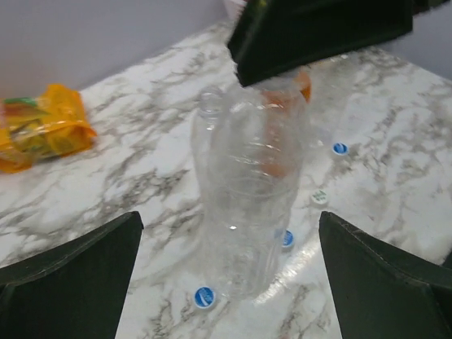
In this gripper camera view, is the blue cap @ column 204, row 297 too wide to fit between fingers that open to 5.3 cm? (Y/N)
N

For the blue cap @ column 204, row 297 to end up at the snack packet, does it shift right or left?
left

Does the snack packet need to move down or up in the image so that it reaches the blue cap @ column 204, row 297?
down

